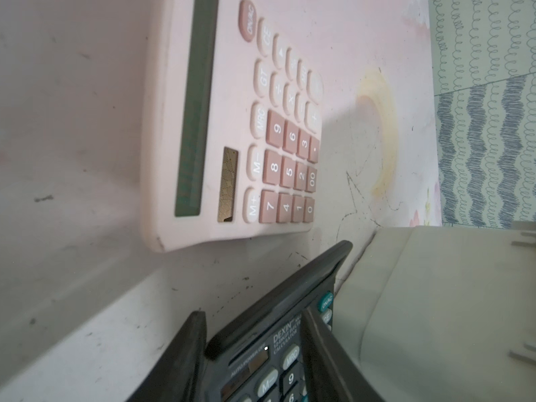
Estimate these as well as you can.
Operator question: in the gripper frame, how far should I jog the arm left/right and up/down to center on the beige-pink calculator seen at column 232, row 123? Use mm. The gripper should go 10 millimetres left and 68 millimetres up.
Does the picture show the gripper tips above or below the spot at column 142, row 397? In the picture, the gripper tips are above the spot at column 142, row 397.
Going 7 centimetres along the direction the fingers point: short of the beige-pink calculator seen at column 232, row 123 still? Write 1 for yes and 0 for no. 0
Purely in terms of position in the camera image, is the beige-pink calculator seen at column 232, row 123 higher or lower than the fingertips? The beige-pink calculator seen at column 232, row 123 is higher in the camera image.
